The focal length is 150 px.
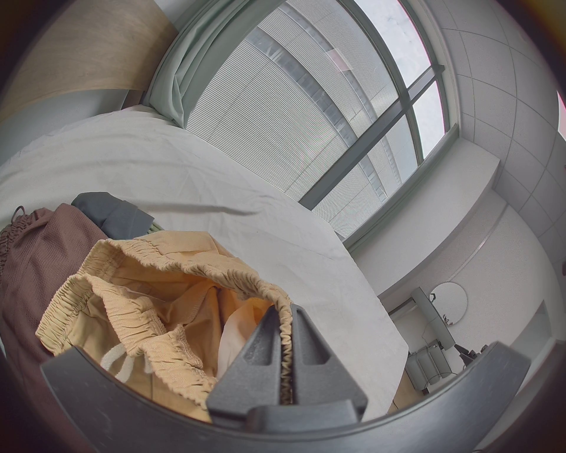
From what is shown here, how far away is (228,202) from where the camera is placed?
1.709 ft

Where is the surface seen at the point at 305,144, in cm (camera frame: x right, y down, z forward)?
(19.2, -69.1, 118.1)

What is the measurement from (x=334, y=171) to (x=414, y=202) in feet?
4.434

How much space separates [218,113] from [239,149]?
0.984 ft

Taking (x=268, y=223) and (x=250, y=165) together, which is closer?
(x=268, y=223)

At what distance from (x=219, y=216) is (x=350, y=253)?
82.17 inches

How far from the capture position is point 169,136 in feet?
1.789

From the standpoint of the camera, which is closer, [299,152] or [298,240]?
[298,240]

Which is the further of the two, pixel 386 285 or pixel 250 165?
pixel 386 285

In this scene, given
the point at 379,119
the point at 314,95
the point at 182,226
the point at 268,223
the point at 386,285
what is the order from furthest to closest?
the point at 386,285, the point at 379,119, the point at 314,95, the point at 268,223, the point at 182,226

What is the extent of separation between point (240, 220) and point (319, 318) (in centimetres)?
40.3

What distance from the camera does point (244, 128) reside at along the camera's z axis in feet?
3.096

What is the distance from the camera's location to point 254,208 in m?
0.647

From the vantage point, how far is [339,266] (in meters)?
0.894

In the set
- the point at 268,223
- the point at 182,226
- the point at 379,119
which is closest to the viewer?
the point at 182,226

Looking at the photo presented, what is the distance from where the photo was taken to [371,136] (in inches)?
48.05

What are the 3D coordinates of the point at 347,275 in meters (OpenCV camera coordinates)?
(0.401, 0.297, 0.881)

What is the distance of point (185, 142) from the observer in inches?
24.46

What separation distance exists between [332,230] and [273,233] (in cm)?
115.7

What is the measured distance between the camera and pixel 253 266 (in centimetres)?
39.5

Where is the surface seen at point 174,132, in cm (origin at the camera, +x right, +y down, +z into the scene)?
(-55.8, -48.6, 60.7)

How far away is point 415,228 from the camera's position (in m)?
1.615

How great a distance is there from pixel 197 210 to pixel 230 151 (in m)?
0.821
